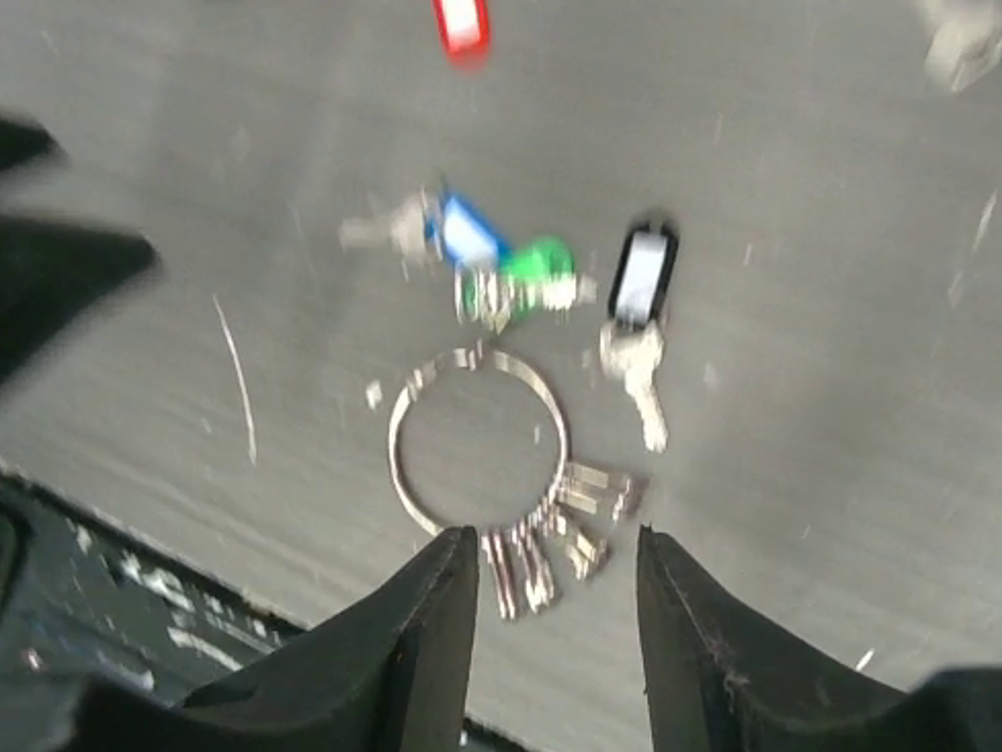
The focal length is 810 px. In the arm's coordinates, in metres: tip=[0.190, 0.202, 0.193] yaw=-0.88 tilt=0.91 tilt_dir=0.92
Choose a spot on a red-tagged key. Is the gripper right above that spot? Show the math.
Red-tagged key: pixel (462, 11)
Going straight down, the gripper lands at: (694, 497)
Error right in the image ≈ -0.096 m
Error up in the image ≈ 0.207 m
Image right, in the arm's axes = (cos(yaw), sin(yaw)) = (cos(-0.88), sin(-0.88)) = (0.637, -0.771)
Image up, in the arm's axes = (-sin(yaw), cos(yaw)) = (0.771, 0.637)
Move = error right × image right + error up × image up = -0.096 × (0.637, -0.771) + 0.207 × (0.771, 0.637) = (0.098, 0.206) m
New position = tip + move = (0.190, 0.202) + (0.098, 0.206) = (0.288, 0.408) m
Length of the move = √(0.098² + 0.206²) = 0.228 m
Lined up (within 0.02 m)? 0.228 ≥ 0.02, so no
